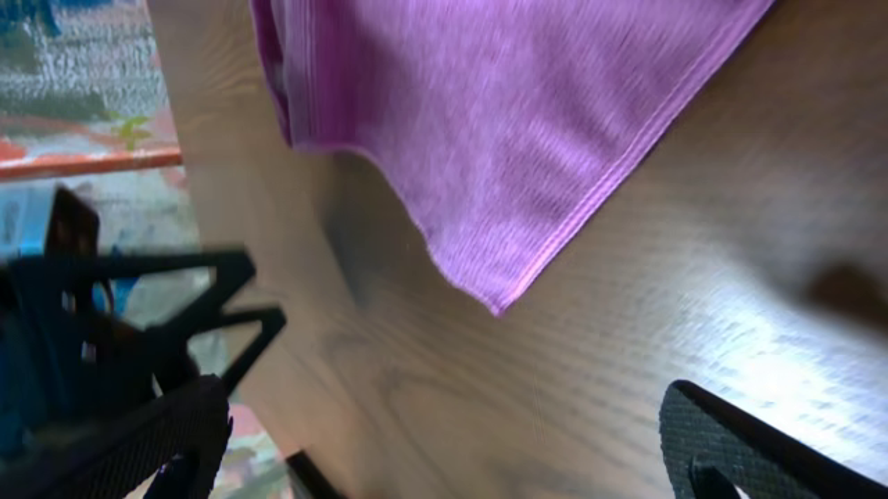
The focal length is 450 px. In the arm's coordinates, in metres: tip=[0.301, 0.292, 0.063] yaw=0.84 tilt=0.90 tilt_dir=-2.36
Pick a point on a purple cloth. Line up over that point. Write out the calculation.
Purple cloth: at (507, 99)
Spot straight below the gripper: (628, 306)
Offset right in the image: about -0.054 m
Offset up in the image: about 0.057 m
Image right, in the arm's axes = (cos(yaw), sin(yaw)) = (cos(0.84), sin(0.84)) = (0.667, 0.745)
Image up, in the arm's axes = (-sin(yaw), cos(yaw)) = (-0.745, 0.667)
Move = offset right * image right + offset up * image up = -0.054 * (0.667, 0.745) + 0.057 * (-0.745, 0.667) = (-0.078, -0.002) m
New position = tip + move = (0.301, 0.292) + (-0.078, -0.002) = (0.223, 0.290) m
Distance to move = sqrt((-0.078)^2 + (-0.002)^2) = 0.078 m
Lined up before the move (within 0.02 m)? 0.078 >= 0.02, so no
